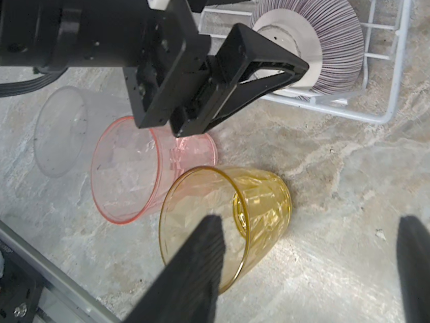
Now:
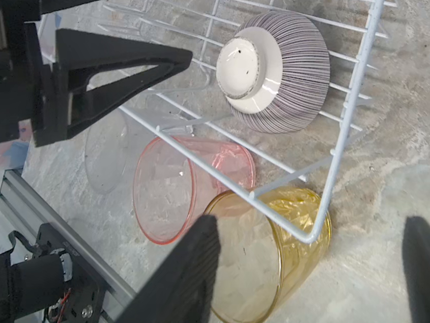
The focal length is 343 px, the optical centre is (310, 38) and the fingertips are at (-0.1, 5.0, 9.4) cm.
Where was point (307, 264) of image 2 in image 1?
[268, 241]
